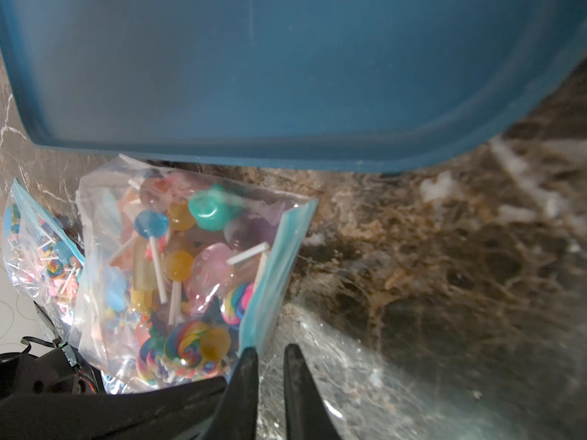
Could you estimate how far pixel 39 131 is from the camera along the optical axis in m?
0.223

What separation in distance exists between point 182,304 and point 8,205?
46.7 cm

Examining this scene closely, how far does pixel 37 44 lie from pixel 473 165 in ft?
0.996

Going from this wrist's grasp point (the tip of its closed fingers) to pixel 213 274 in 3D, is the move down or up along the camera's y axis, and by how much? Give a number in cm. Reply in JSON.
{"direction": "up", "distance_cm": 2.8}

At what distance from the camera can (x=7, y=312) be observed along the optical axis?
1.666 ft

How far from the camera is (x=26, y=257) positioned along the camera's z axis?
299mm

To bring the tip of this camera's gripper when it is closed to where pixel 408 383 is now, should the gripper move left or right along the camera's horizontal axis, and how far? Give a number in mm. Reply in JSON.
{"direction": "right", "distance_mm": 51}

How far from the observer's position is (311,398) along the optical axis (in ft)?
0.227

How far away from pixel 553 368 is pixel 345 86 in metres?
0.092

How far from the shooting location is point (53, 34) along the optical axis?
0.161 m

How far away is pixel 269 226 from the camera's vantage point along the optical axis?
0.099 meters

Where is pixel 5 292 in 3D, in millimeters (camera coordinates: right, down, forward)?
(-657, 154, 500)

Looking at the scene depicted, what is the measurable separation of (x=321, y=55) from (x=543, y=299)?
87mm

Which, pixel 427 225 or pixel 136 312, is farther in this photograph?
pixel 136 312

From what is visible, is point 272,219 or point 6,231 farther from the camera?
point 6,231

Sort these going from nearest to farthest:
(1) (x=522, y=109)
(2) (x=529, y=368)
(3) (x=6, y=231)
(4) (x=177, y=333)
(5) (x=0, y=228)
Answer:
1. (1) (x=522, y=109)
2. (2) (x=529, y=368)
3. (4) (x=177, y=333)
4. (3) (x=6, y=231)
5. (5) (x=0, y=228)

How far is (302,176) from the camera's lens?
9.7 centimetres

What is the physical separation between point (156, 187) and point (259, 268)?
0.063 m

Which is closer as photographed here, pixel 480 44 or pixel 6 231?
pixel 480 44

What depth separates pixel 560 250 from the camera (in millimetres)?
67

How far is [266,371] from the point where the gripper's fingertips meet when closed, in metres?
0.052

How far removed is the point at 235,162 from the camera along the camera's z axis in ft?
0.307

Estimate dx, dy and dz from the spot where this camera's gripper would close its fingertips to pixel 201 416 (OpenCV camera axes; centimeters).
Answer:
(-2.8, 2.3, 0.1)

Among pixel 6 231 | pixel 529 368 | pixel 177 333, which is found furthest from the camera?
pixel 6 231

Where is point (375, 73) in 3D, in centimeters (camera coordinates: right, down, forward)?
(2.3, -3.8, 7.2)

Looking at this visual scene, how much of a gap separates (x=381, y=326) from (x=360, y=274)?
0.020 meters

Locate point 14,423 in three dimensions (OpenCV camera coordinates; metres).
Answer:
(-0.092, 0.062, 0.072)
